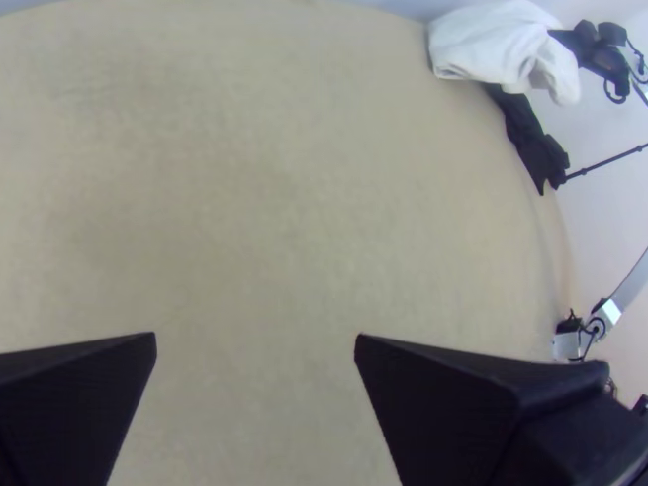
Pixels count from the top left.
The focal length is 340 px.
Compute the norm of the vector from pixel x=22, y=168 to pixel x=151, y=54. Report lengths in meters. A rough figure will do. 0.15 meters.
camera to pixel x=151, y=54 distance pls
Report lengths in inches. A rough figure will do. 10 inches.
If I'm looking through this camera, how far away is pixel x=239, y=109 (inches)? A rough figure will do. 11 inches.
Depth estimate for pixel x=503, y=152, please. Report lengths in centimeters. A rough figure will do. 58 centimeters.
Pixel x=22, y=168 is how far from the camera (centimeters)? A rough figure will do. 17 centimeters.
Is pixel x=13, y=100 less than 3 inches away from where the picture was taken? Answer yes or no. No.
